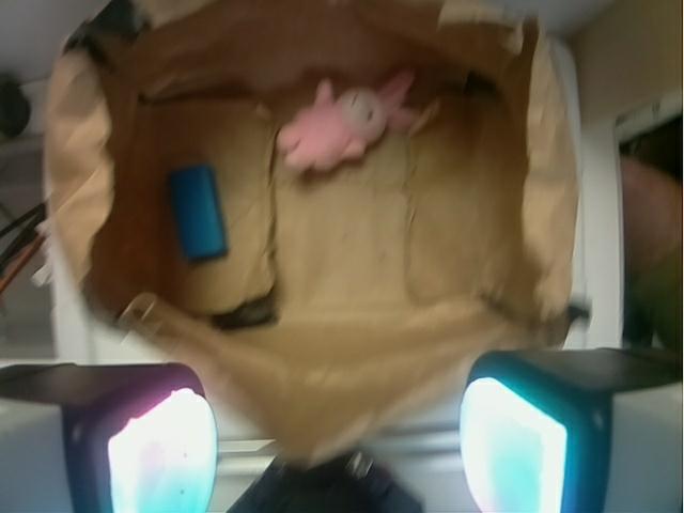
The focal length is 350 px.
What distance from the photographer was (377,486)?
9.51 inches

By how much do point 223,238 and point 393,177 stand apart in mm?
136

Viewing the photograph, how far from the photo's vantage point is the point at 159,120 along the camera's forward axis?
25.9 centimetres

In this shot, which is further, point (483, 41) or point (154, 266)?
point (154, 266)

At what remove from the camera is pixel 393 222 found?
269 millimetres

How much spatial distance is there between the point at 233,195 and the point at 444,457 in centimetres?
25.4

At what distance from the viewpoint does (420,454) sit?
25.7 cm

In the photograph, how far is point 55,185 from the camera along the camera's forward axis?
15.8 centimetres

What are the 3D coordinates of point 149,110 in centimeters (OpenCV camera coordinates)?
(-13.1, -11.2, 25.4)

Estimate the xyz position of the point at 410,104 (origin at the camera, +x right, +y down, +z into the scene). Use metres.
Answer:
(0.064, -0.117, 0.260)

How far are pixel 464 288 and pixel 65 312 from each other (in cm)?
31.0

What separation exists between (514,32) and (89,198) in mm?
203

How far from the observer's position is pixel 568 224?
0.505ft

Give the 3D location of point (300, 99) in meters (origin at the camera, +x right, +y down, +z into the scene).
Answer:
(-0.018, -0.120, 0.259)

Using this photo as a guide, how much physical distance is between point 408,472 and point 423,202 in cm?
20.4

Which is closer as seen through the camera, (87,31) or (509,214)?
(87,31)

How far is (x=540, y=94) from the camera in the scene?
14.8 centimetres

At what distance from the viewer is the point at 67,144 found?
0.155m

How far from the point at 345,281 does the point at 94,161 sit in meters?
0.176

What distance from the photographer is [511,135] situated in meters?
0.244

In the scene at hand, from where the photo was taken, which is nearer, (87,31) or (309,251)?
(87,31)
